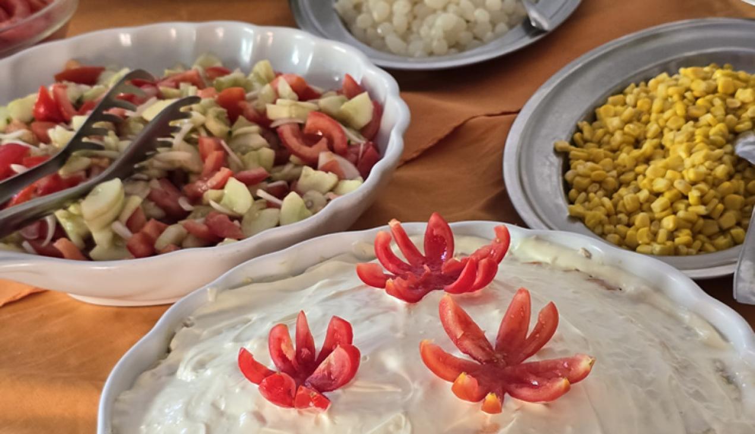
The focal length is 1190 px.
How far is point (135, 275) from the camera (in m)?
0.712
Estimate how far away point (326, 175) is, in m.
0.791
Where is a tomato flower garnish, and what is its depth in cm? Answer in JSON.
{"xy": [503, 357], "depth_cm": 56.3}
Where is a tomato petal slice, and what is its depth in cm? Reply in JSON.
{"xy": [514, 325], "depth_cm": 56.6}
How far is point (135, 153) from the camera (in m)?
0.793
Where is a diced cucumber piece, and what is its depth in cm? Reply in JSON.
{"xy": [103, 204], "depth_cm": 74.6}
